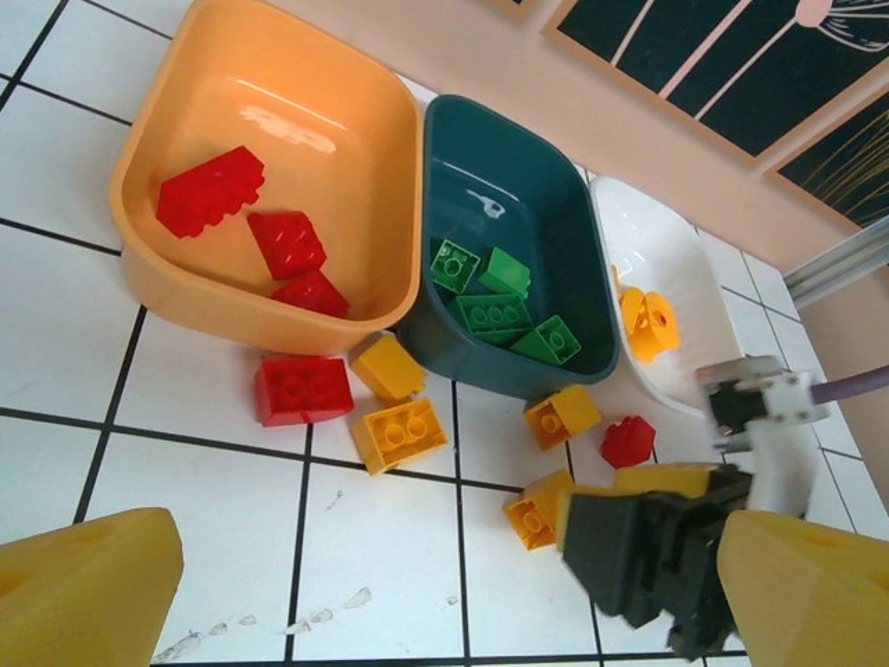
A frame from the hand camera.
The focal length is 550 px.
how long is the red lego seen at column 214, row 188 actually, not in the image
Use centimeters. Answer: The longest visible dimension of the red lego seen at column 214, row 188 is 7.0 cm.
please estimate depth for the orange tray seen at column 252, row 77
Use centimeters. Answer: The distance from the camera to the orange tray seen at column 252, row 77 is 40.4 cm.
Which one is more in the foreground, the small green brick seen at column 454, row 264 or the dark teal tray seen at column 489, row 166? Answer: In the depth comparison of the small green brick seen at column 454, row 264 and the dark teal tray seen at column 489, row 166, the closer one is the small green brick.
